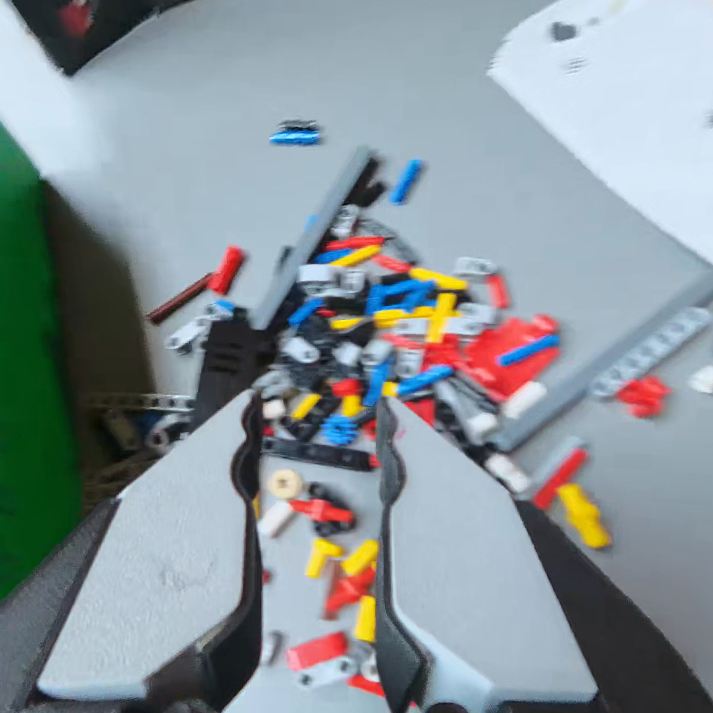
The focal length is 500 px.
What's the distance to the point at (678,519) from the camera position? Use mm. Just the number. 195
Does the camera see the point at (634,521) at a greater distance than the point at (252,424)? Yes.
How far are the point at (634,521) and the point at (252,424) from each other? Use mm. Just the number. 163
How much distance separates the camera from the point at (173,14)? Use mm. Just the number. 330
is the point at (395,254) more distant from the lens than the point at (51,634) Yes.
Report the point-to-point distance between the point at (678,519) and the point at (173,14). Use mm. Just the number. 377
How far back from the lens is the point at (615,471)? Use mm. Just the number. 204
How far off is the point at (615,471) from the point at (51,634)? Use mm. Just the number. 205
